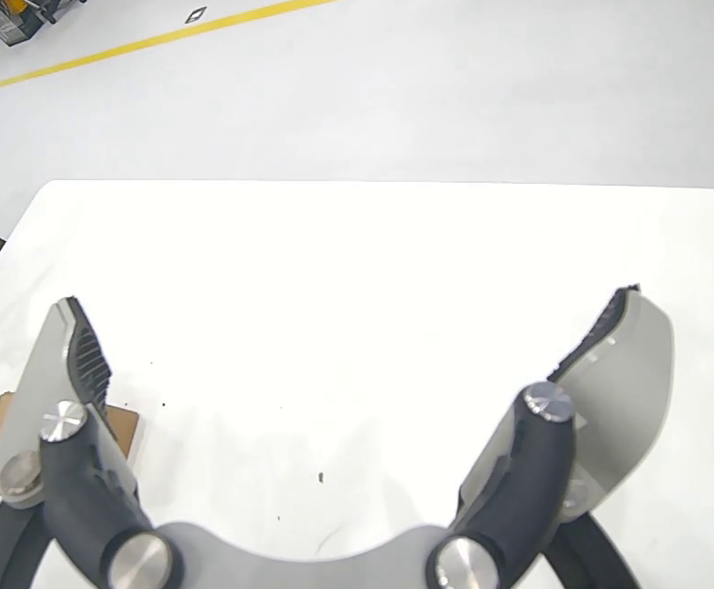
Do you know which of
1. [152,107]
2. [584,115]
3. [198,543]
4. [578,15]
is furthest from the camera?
[152,107]

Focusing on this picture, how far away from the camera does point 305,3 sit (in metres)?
1.87

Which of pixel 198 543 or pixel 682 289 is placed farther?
pixel 682 289

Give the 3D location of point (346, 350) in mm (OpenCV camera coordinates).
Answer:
(-11, 45, 351)

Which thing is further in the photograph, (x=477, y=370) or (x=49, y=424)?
(x=477, y=370)

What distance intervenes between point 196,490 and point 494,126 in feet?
3.77

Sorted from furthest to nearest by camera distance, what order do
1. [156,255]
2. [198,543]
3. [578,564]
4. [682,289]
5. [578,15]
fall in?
[578,15], [156,255], [682,289], [578,564], [198,543]

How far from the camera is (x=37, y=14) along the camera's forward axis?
3.28m

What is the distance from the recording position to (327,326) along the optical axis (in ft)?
1.20

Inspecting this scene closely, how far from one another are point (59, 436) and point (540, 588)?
0.27m

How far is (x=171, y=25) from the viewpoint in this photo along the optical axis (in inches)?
90.25

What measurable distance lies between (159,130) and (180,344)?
5.756 ft

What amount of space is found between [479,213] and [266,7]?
7.069ft

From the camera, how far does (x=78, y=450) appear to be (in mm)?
75

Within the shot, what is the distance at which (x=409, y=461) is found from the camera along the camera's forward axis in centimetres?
29.9

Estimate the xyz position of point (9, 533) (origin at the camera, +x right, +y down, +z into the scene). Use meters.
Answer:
(-0.065, 0.045, 0.075)

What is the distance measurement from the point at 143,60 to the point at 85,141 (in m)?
0.58

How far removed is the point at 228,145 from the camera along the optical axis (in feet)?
5.23

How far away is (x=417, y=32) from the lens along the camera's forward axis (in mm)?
1483

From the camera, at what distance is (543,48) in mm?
1234

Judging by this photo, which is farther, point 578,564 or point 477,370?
point 477,370

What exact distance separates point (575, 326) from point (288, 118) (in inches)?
57.15

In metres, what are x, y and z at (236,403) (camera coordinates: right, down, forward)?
(-0.105, 0.094, 0.367)
